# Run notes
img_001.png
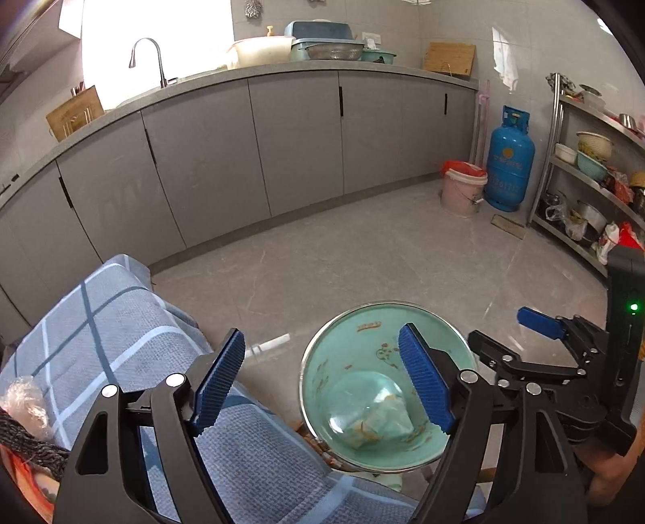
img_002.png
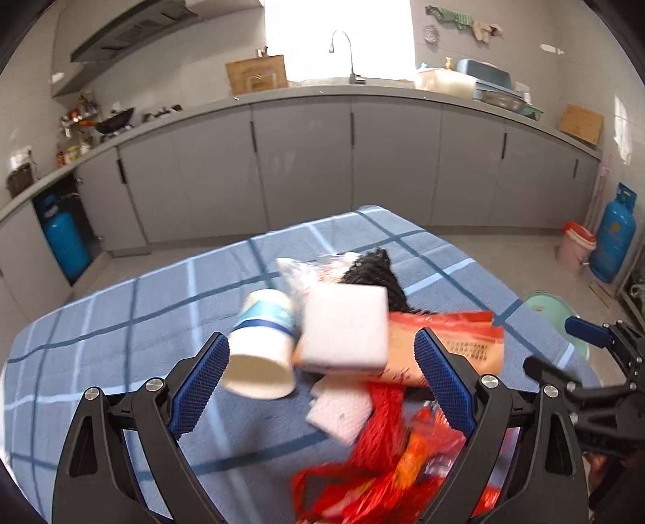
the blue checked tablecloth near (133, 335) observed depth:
24.1 cm
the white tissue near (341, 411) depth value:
16.2 cm
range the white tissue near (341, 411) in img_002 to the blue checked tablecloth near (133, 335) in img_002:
26.8 cm
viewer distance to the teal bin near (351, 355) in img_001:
39.1 cm
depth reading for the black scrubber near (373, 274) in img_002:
18.6 cm
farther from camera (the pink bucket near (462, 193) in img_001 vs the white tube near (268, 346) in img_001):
The pink bucket
